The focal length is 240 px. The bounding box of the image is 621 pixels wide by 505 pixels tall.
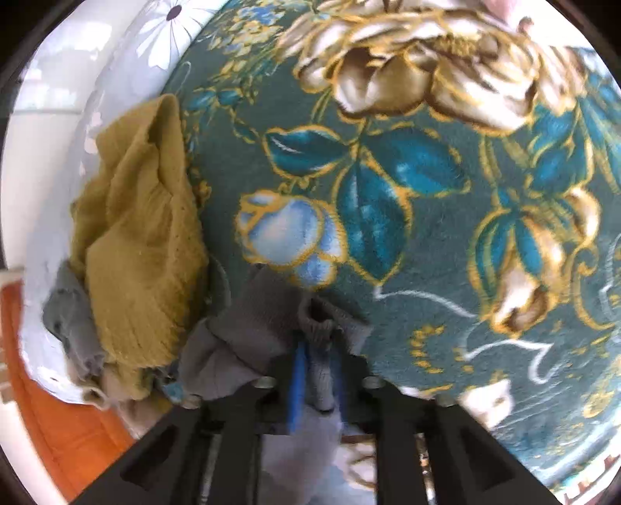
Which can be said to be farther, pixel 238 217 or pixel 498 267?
pixel 238 217

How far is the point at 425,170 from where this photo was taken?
9.0 centimetres

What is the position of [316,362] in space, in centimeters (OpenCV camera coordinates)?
(0.1, 4.4, 10.8)

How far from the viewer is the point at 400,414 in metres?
0.064

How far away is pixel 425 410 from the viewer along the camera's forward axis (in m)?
0.066

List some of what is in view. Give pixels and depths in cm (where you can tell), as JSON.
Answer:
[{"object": "sweatpants", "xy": [318, 329], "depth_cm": 11.0}, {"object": "small grey garment", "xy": [73, 326]}, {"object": "mustard knit", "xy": [136, 249], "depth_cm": 13.8}, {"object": "bedspread", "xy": [427, 240], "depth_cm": 9.5}]

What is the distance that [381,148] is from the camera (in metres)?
0.097

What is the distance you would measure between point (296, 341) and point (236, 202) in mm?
86

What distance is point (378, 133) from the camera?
0.096m

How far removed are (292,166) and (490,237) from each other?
10.4 cm

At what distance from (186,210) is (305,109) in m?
0.093

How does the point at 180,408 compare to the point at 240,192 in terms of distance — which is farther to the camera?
the point at 240,192

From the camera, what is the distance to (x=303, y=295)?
0.393 ft

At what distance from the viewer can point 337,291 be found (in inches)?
4.57

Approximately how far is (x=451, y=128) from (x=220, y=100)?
15.1 centimetres

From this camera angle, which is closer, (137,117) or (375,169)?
(375,169)

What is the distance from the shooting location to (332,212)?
4.40 inches

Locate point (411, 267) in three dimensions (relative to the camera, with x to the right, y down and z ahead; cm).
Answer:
(4.3, -0.1, 10.0)
